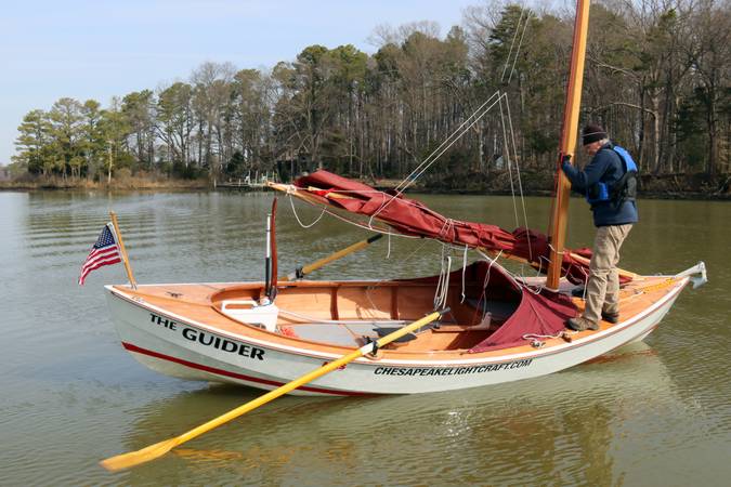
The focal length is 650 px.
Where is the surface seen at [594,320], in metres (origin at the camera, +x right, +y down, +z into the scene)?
(3.00, 1.01, 8.50)

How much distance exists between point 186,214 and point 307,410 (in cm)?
2938

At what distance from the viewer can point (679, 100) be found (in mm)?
50531

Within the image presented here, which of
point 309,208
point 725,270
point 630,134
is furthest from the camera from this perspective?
point 630,134

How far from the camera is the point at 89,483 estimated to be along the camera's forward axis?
243 inches

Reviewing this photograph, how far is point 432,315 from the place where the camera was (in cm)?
792

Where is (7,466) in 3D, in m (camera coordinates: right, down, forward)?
(-3.57, 2.23, 6.45)

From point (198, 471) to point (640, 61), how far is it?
2001 inches

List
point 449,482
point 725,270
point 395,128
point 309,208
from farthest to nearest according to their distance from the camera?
point 395,128 > point 309,208 > point 725,270 > point 449,482

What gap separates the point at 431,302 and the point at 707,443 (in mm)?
4326

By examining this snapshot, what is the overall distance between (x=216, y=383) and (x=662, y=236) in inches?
765

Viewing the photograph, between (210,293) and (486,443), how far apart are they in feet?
13.2

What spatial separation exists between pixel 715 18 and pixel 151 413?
4724cm

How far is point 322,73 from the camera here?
7781cm

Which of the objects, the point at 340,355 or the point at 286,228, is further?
the point at 286,228

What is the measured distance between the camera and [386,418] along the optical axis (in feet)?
24.8

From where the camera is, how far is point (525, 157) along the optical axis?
63.8 metres

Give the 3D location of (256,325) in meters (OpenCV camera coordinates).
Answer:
(-1.39, 1.04, 8.27)

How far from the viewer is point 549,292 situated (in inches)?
358

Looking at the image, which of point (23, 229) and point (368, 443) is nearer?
point (368, 443)

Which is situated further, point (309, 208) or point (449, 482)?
point (309, 208)

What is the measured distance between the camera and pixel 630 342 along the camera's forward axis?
31.4ft

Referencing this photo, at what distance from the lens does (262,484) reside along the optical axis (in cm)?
613
